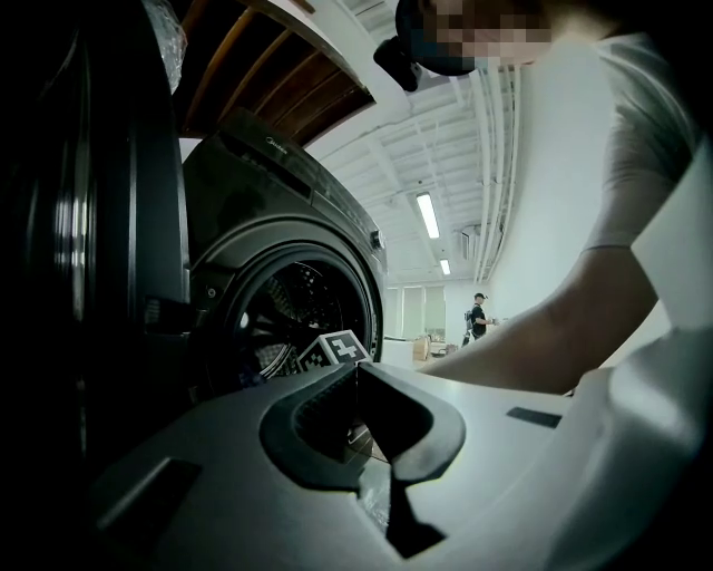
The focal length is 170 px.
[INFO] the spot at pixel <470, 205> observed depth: 234.8 centimetres
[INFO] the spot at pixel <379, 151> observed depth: 162.7 centimetres
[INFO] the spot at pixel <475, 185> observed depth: 194.2 centimetres
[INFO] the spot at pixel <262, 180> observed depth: 21.1 centimetres
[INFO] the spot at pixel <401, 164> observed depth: 190.4 centimetres
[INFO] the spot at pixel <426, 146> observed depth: 157.8 centimetres
